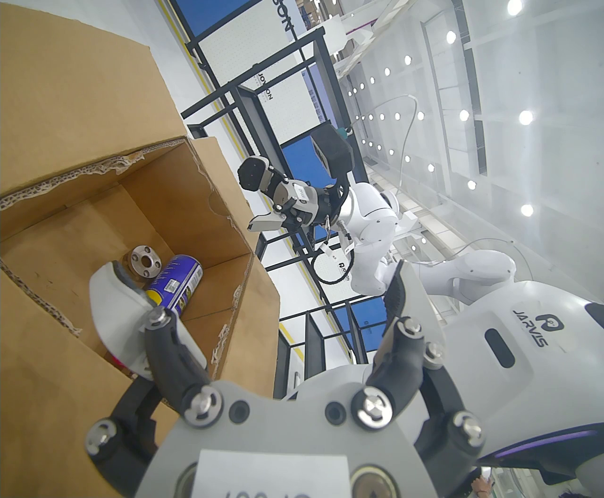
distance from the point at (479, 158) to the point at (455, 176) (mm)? 532
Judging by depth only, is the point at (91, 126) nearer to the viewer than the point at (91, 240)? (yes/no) yes
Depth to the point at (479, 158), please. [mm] 4198
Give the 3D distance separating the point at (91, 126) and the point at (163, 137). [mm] 103
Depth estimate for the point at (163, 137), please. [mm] 271
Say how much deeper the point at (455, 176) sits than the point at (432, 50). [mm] 835
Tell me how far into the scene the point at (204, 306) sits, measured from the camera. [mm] 349
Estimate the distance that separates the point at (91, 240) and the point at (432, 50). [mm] 5850
